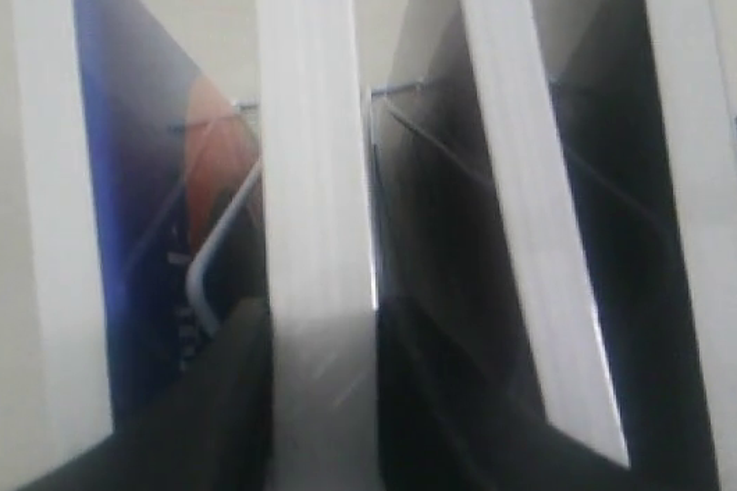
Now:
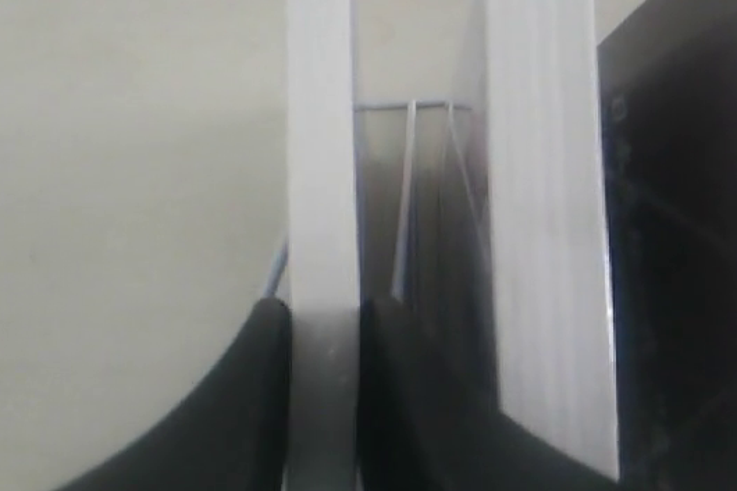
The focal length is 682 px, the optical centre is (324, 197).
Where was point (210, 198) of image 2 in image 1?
hidden
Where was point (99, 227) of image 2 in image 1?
[5, 236]
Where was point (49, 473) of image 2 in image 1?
out of view
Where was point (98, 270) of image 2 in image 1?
[5, 280]
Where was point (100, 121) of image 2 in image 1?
[2, 130]
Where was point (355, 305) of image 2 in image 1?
moved
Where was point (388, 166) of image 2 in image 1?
hidden
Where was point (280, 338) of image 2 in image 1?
on the gripper
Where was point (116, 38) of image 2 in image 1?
[14, 46]
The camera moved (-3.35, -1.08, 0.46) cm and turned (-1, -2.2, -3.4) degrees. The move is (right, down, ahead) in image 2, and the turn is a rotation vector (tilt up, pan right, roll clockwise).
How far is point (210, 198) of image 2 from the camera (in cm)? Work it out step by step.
Same point in image 1: hidden, so can't triangulate
Estimated depth ≈ 34.3 cm
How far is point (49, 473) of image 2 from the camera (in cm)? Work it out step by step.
Same point in image 1: out of view, so can't triangulate
Estimated depth ≈ 33.5 cm
